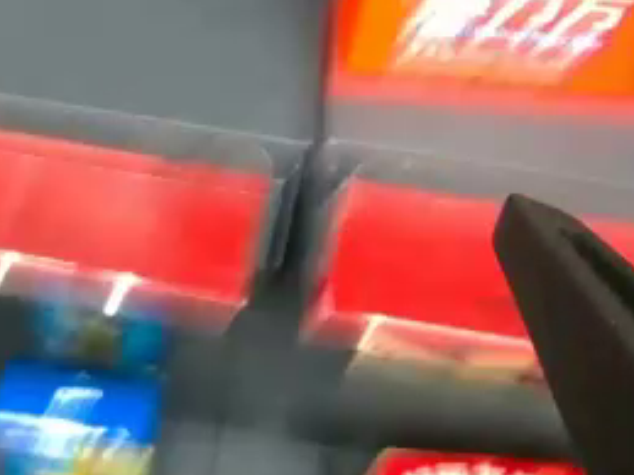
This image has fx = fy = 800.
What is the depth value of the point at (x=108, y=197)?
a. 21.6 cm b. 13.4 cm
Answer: a
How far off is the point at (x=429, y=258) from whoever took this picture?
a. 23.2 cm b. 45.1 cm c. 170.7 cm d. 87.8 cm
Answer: a
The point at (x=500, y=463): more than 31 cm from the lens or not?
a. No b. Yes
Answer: b
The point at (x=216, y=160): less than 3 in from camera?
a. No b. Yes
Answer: a
